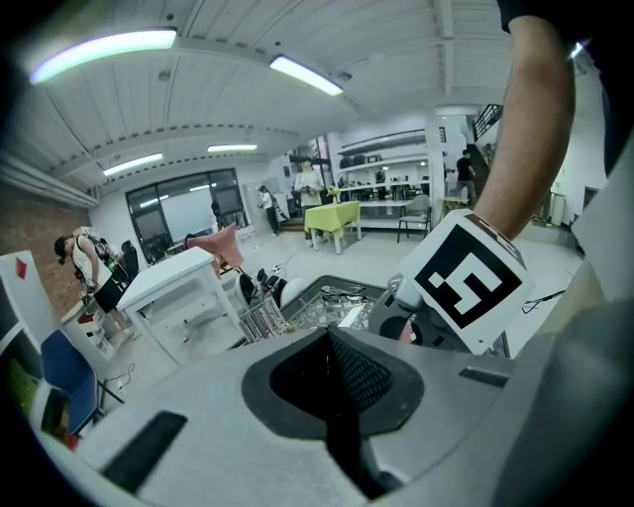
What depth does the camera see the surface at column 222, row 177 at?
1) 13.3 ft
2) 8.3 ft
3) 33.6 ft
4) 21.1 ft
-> 1
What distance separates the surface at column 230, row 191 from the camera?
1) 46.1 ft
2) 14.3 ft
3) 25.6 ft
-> 2
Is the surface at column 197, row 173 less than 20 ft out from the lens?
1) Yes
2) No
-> 1
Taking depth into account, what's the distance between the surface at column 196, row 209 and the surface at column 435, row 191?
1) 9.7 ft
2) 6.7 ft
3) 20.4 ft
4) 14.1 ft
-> 3
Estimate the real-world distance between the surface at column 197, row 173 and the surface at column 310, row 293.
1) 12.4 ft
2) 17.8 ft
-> 2
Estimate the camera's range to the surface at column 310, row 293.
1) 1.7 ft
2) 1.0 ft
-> 1
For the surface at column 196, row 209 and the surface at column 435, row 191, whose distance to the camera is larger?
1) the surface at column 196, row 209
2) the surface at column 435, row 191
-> 1
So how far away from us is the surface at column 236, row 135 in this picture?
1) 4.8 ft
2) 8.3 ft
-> 2
